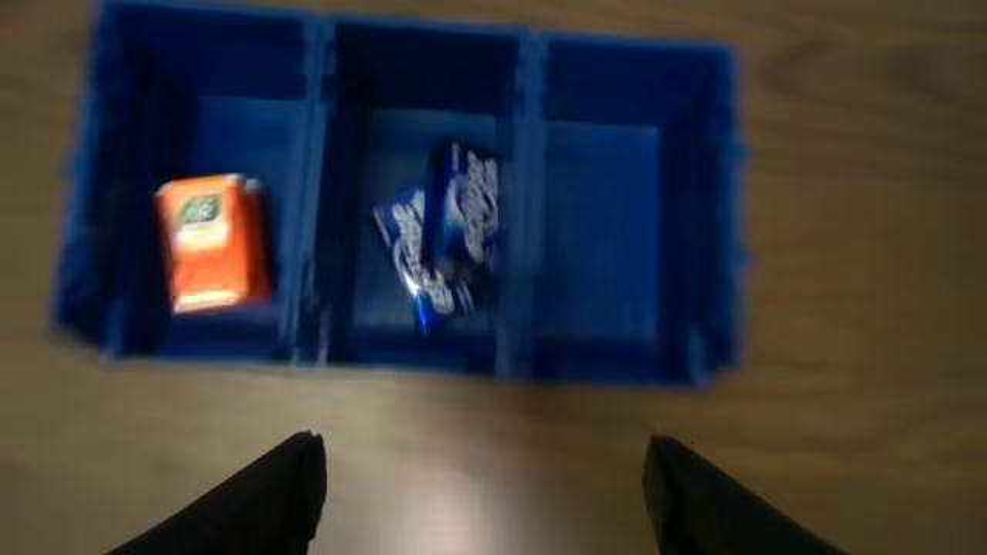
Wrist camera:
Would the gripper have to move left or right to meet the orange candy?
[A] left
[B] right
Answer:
A
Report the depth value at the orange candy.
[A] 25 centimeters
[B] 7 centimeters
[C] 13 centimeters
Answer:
A
